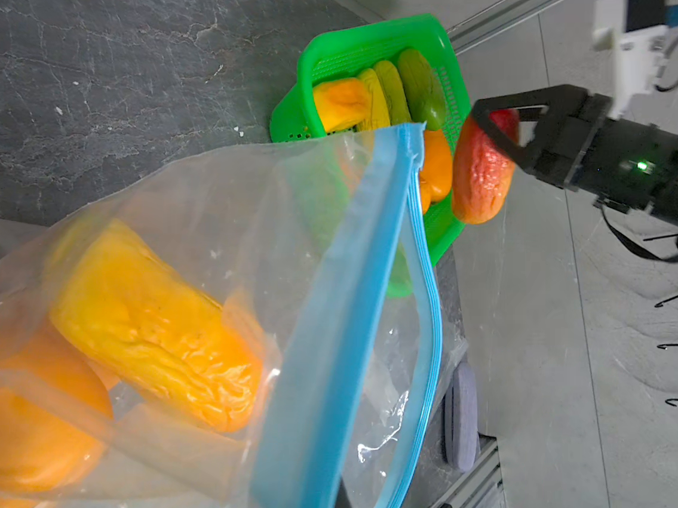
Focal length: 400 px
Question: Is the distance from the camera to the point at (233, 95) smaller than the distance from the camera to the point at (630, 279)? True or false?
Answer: true

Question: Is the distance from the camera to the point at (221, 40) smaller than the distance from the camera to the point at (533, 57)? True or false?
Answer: true

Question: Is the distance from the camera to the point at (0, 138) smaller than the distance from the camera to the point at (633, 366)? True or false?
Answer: true

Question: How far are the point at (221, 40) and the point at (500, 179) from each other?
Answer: Looks like 31.1 centimetres.

